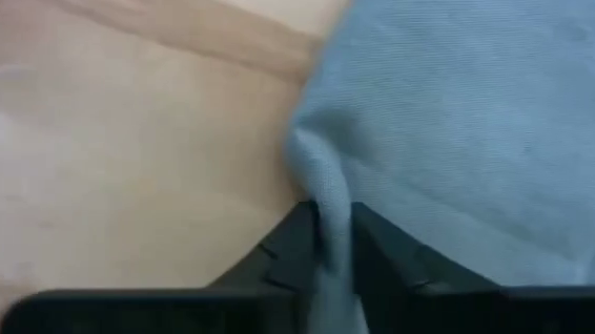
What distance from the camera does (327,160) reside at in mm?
96

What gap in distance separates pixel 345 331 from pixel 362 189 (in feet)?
0.13

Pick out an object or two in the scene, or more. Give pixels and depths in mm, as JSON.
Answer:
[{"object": "grey napkin", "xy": [475, 111], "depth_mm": 104}, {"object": "table", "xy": [108, 122], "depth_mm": 93}]

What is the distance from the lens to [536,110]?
4.23 inches

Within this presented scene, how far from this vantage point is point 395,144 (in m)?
0.10

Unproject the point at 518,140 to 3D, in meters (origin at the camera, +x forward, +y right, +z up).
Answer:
(0.107, 0.071, 0.009)

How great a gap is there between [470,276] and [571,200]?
0.253 feet

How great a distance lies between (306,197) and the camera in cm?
9.8

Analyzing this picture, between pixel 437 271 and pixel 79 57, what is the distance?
101 millimetres

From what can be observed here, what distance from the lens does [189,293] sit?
3.5 centimetres

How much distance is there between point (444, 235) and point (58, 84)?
4.60 inches

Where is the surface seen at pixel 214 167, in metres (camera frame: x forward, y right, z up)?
(0.098, -0.023, 0.000)

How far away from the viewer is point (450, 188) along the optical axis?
103mm

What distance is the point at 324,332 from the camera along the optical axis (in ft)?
0.32

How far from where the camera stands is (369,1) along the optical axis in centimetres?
9.9
